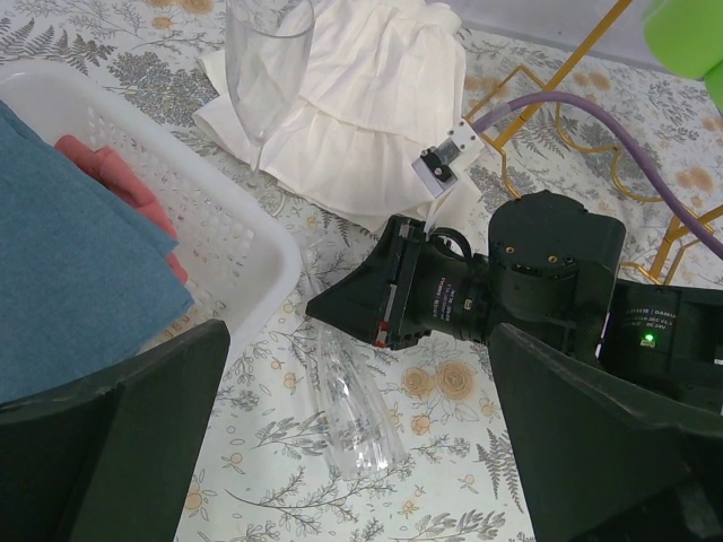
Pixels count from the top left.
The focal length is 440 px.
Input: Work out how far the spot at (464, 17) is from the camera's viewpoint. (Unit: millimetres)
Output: 680
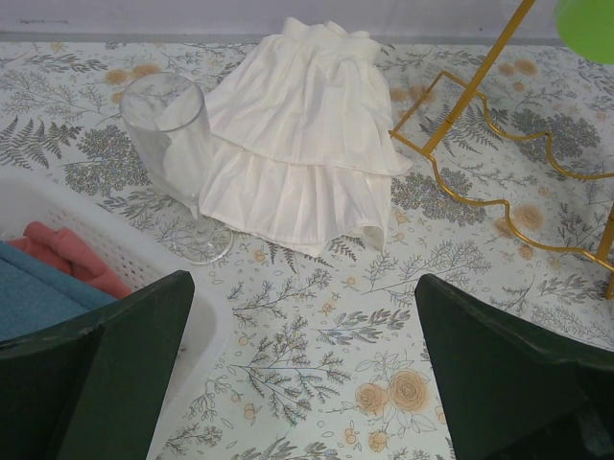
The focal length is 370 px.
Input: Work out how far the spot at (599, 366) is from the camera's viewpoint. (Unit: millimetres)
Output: 62
